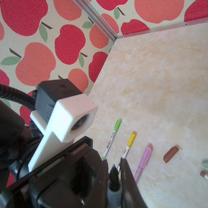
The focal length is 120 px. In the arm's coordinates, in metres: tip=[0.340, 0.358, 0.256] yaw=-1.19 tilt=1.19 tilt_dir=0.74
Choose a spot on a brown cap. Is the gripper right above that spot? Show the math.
Brown cap: at (170, 155)
Spot straight below the gripper: (188, 174)
Error right in the picture ≈ -0.024 m
Error up in the picture ≈ 0.037 m
Picture right, in the arm's axes = (cos(yaw), sin(yaw)) = (cos(-1.19), sin(-1.19)) = (0.372, -0.928)
Picture up, in the arm's axes = (-sin(yaw), cos(yaw)) = (0.928, 0.372)
Move = error right * picture right + error up * picture up = -0.024 * (0.372, -0.928) + 0.037 * (0.928, 0.372) = (0.025, 0.036) m
Target = tip + move = (0.340, 0.358) + (0.025, 0.036) = (0.365, 0.394) m
Length of the move = sqrt(0.025^2 + 0.036^2) = 0.044 m
Lined up (within 0.02 m)? 0.044 >= 0.02, so no
